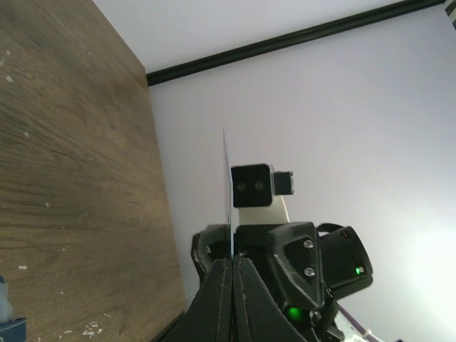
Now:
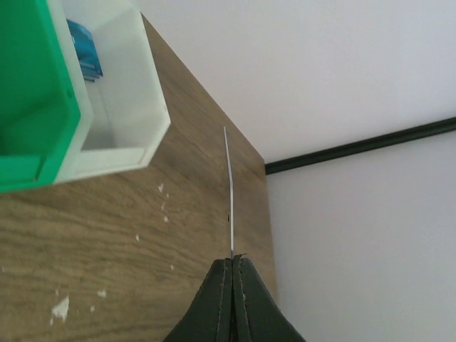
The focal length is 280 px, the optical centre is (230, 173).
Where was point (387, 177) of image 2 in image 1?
[263, 82]
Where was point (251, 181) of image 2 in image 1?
[131, 83]
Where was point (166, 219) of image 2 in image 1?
[10, 79]
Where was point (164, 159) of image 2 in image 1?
out of view
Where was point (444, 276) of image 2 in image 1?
[304, 160]
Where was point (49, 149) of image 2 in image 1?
out of view
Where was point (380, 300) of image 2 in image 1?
hidden
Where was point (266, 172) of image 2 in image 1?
[148, 82]
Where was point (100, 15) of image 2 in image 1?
out of view
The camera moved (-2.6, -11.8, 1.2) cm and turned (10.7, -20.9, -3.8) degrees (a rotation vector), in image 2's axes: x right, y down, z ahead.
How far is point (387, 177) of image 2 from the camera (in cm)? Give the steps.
Match in image 1: (263, 82)
Lens distortion: small
Corrected for the turn = (263, 82) rotated by (-10.7, 20.9, 3.8) degrees = (378, 136)
Shift in y = 136 - 177 = -41 px
Pixels from centre = 136 - 173 = -37 px
Depth = (focal length · move down - pixels from centre · move ahead) / shift = (280 · (-11.8) - (-37) · 1.2) / (-41) = (-3304 - (-44.4)) / (-41) = -3259.6 / (-41) = 79.5 cm
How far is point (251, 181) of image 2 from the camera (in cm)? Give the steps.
Match in image 1: (131, 83)
Lens distortion: small
Corrected for the turn = (131, 83) rotated by (-10.7, 20.9, 3.8) degrees = (243, 139)
Shift in y = 139 - 181 = -42 px
Pixels from centre = 139 - 173 = -34 px
Depth = (focal length · move down - pixels from centre · move ahead) / shift = (280 · (-11.8) - (-34) · 1.2) / (-42) = (-3304 - (-40.8)) / (-42) = -3263.2 / (-42) = 77.7 cm
